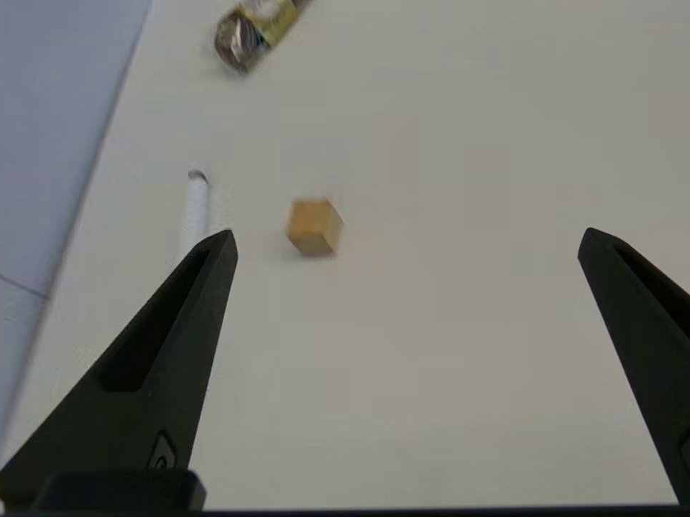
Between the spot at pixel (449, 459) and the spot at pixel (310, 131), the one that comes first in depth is the spot at pixel (449, 459).
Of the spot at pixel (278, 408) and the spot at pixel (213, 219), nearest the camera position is the spot at pixel (278, 408).
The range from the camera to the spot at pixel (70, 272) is 36 centimetres.
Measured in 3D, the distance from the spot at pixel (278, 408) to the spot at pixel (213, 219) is 15 centimetres.
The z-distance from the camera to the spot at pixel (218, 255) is 11 centimetres.
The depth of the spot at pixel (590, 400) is 21 centimetres.
